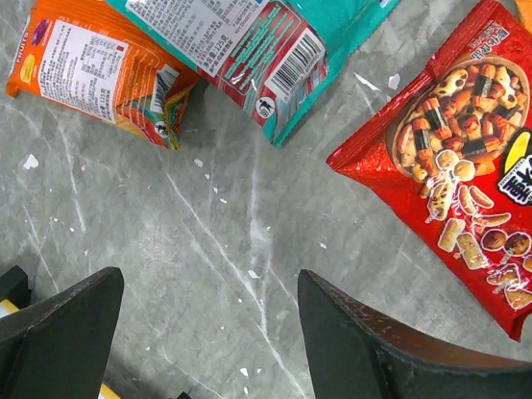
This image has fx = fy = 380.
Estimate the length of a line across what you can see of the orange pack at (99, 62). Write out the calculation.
True size ≈ 11.6 cm
Endpoints: (22, 37), (188, 92)
Size in the image = sqrt((188 - 22)^2 + (92 - 37)^2) = 175 px
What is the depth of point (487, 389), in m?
0.046
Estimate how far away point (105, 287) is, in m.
0.131
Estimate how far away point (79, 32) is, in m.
0.224
